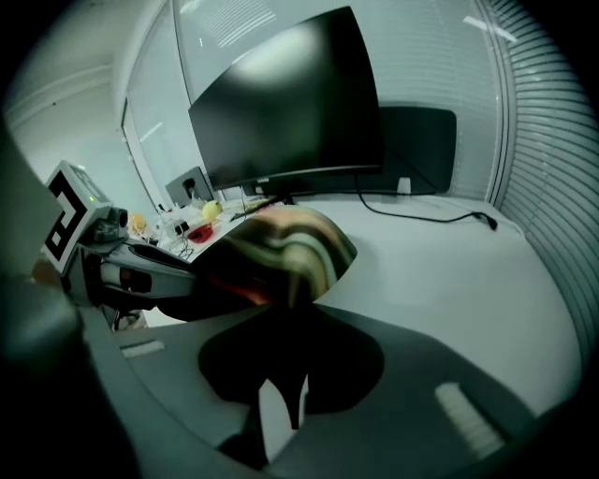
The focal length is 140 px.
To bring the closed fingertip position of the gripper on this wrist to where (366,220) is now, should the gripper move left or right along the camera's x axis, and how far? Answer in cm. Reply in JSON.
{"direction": "right", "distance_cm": 16.4}

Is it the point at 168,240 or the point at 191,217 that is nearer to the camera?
the point at 168,240

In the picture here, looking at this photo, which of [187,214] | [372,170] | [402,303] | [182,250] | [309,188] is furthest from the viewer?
[187,214]

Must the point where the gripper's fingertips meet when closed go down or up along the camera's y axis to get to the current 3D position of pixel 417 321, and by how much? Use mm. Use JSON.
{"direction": "down", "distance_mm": 46}

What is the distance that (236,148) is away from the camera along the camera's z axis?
0.358 meters

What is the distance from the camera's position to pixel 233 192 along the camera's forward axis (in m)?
0.701

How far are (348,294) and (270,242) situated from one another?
127mm

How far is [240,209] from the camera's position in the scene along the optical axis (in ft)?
1.605

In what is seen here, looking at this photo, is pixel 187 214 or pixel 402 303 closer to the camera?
pixel 402 303

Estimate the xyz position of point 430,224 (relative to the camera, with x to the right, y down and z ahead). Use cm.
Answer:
(28.9, -2.9, 24.3)

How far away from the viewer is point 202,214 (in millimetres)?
498

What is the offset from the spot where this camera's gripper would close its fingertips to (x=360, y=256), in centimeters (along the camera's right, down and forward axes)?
(11.2, -2.0, 12.1)

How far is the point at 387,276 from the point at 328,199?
313 millimetres

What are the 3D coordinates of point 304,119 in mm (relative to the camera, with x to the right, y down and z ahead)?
(12, -245, 243)

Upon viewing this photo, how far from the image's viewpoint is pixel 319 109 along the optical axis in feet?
0.725

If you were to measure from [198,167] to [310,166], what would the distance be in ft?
2.403

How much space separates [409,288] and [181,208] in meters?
1.559

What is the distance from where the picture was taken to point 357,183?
0.324 m

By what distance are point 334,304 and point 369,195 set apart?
1.177ft

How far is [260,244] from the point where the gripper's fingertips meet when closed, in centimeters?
9.6

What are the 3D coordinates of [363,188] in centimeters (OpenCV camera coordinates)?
(20.5, -15.5, 41.3)

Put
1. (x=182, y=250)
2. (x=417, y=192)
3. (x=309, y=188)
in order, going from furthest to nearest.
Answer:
(x=309, y=188) > (x=182, y=250) > (x=417, y=192)

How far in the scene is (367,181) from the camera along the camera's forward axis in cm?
39.3

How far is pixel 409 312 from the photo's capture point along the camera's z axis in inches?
5.35

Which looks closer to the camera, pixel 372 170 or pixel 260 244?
pixel 260 244

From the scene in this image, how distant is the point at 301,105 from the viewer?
227 mm

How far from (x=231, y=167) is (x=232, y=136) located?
103 mm
